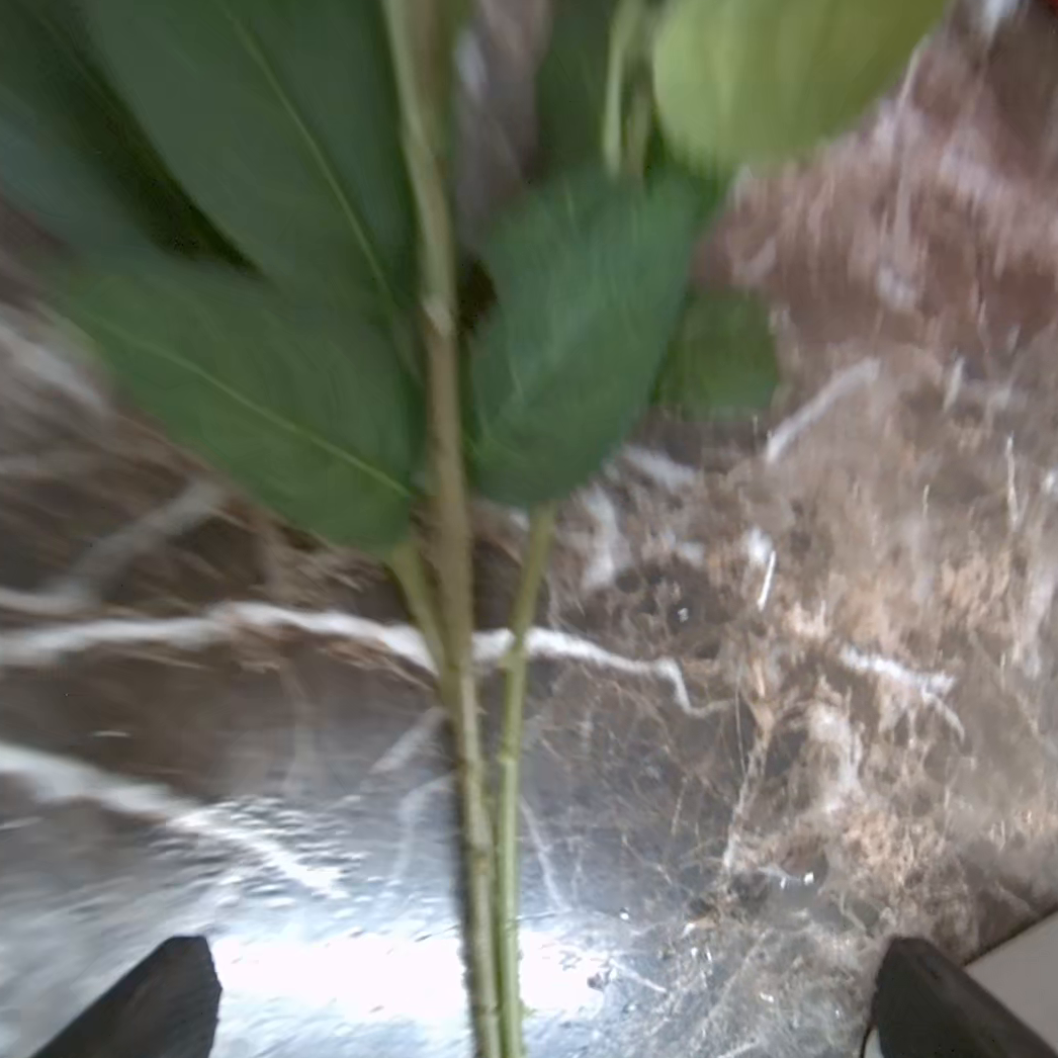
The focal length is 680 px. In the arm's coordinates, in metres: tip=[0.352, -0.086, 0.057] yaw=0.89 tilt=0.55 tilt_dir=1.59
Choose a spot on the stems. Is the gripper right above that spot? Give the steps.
Stems: at (474, 827)
Where the gripper would land: (440, 821)
Error right in the image ≈ 0.008 m
Error up in the image ≈ -0.003 m
Image right, in the arm's axes = (cos(yaw), sin(yaw)) = (cos(0.89), sin(0.89)) = (0.629, 0.777)
Image up, in the arm's axes = (-sin(yaw), cos(yaw)) = (-0.777, 0.629)
Move = error right × image right + error up × image up = 0.008 × (0.629, 0.777) + (-0.003) × (-0.777, 0.629) = (0.007, 0.004) m
Target = tip + move = (0.352, -0.086) + (0.007, 0.004) = (0.359, -0.082) m
Length of the move = √(0.007² + 0.004²) = 0.008 m
Lined up (within 0.02 m)? 0.008 < 0.02, so yes
